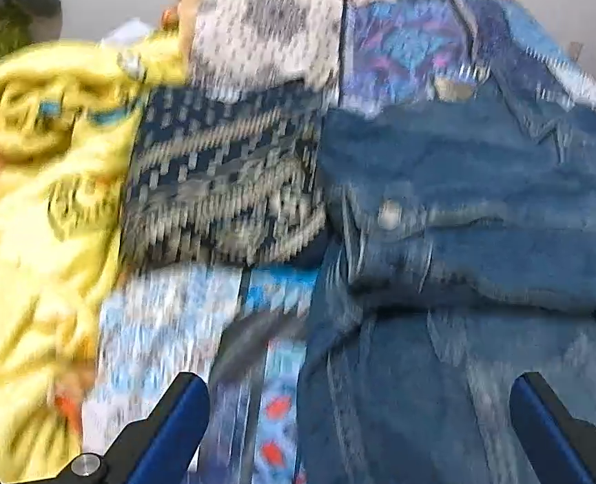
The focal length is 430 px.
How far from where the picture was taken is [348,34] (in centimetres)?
61.8

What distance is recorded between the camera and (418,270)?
0.807ft

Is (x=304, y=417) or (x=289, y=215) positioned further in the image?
(x=289, y=215)

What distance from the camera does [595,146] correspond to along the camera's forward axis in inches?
14.86

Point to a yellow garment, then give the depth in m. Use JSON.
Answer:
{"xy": [27, 248], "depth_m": 0.333}

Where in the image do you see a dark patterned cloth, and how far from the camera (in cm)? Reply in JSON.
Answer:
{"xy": [220, 185], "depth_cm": 36.8}

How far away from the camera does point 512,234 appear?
0.271 metres

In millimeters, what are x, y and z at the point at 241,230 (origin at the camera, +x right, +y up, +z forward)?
(-47, 10, 347)

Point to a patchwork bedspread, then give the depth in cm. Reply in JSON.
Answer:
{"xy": [393, 34], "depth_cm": 58.7}

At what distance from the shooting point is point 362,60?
0.576 meters

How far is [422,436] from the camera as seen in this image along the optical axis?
0.632ft

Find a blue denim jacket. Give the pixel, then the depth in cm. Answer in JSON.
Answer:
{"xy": [537, 303], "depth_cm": 23.6}

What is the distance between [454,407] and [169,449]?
162 mm

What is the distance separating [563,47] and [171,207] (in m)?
1.926

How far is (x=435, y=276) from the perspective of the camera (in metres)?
0.245

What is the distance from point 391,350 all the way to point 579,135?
349mm

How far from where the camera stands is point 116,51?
17.84 inches

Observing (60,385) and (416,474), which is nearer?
(416,474)

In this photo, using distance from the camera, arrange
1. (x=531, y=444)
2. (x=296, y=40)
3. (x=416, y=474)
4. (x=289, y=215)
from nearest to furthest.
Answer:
(x=531, y=444) → (x=416, y=474) → (x=289, y=215) → (x=296, y=40)

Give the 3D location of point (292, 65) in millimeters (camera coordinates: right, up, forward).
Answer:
(-14, 258, 577)

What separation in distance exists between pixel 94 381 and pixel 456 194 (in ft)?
1.045
